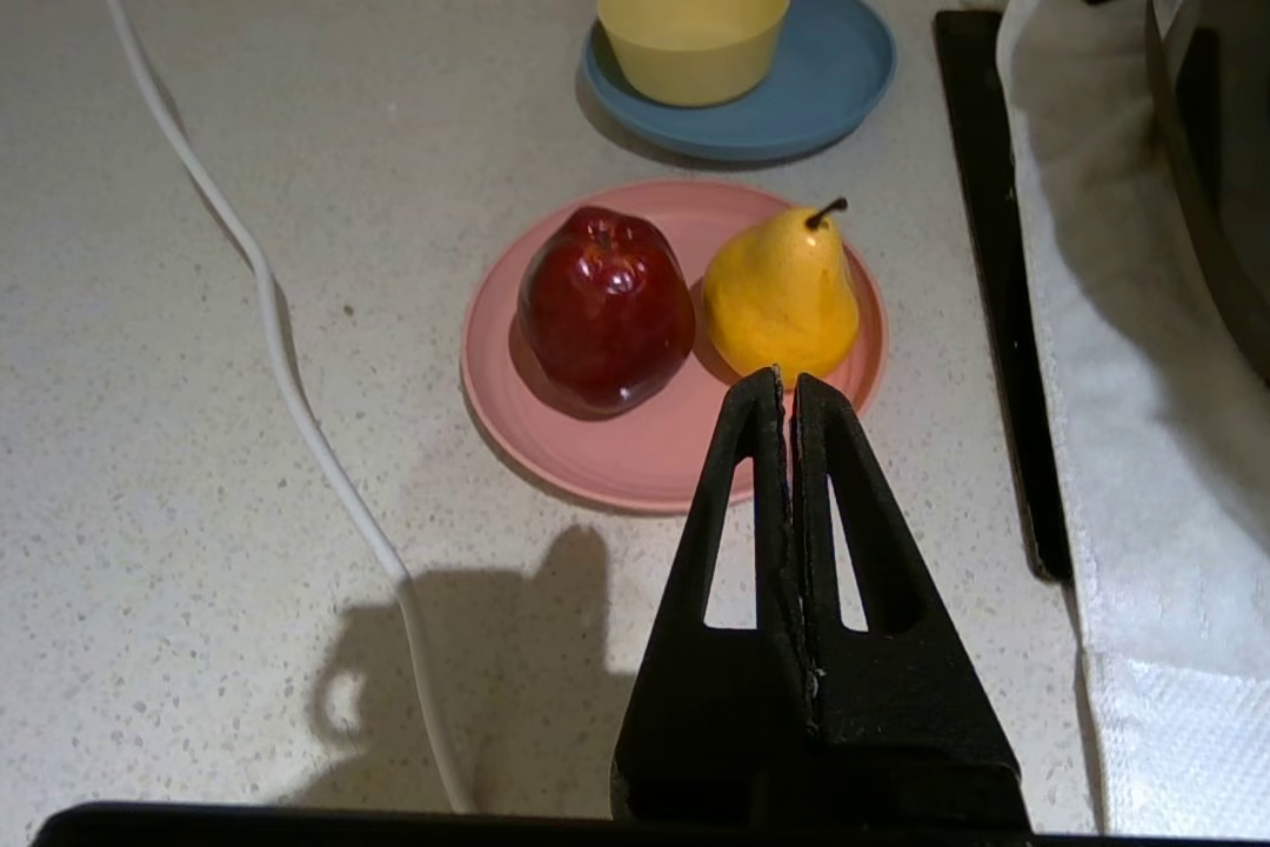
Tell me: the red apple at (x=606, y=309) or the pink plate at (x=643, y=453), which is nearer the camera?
the red apple

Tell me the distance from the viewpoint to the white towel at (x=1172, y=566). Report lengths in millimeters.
about 313 mm

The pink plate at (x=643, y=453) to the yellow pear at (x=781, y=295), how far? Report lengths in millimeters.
about 95 mm

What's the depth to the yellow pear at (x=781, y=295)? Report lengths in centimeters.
about 31.3 cm

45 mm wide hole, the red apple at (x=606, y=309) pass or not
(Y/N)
N

